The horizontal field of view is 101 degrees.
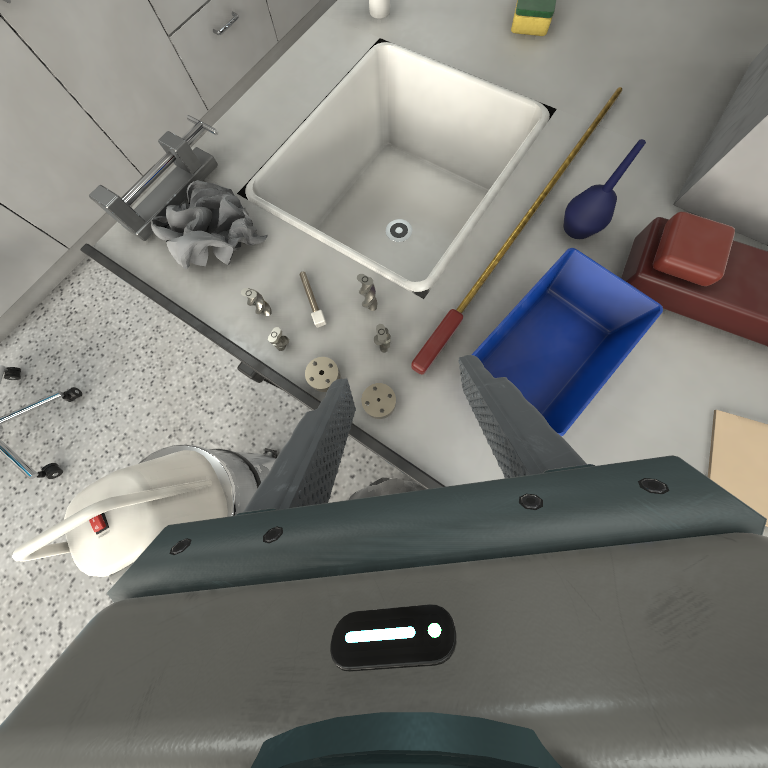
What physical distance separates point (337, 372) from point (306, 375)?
0.041m

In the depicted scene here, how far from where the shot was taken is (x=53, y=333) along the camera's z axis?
1492 mm

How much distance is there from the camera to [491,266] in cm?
44.2

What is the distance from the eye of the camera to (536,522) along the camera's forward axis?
0.202 ft

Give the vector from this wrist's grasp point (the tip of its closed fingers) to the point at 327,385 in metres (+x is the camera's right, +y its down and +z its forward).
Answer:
(-0.087, 0.002, 0.199)

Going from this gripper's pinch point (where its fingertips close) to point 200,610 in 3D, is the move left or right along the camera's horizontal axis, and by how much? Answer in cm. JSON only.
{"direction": "left", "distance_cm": 4.8}

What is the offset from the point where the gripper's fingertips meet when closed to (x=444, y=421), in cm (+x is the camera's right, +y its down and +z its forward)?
(6.4, 4.8, 19.8)

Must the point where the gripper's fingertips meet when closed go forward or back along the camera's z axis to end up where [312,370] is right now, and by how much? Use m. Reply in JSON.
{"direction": "forward", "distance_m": 0.205}

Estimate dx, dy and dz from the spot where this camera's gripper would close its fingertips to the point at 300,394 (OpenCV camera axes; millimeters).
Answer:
(-125, 14, 208)

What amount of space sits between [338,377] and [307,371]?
0.135 feet

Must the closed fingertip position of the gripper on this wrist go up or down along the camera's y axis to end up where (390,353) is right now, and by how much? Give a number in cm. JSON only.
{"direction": "up", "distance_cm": 4.2}

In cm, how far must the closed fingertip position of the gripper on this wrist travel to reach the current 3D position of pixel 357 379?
22.3

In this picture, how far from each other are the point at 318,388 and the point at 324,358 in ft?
0.135

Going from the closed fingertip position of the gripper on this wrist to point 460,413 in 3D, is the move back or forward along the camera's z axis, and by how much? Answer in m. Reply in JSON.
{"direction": "forward", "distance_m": 0.199}

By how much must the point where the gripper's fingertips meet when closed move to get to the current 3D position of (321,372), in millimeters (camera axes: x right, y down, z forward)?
(-98, -16, 212)

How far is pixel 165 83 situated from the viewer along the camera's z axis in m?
1.456

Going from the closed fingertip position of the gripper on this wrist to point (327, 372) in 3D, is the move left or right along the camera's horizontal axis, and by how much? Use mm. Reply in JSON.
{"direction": "left", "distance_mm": 88}

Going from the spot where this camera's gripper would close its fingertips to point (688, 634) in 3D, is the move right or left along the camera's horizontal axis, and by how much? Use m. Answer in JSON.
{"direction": "right", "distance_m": 0.025}

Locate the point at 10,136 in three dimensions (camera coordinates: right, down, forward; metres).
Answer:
(-1.381, -0.915, 1.161)

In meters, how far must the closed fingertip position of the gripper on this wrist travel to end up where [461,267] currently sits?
0.321
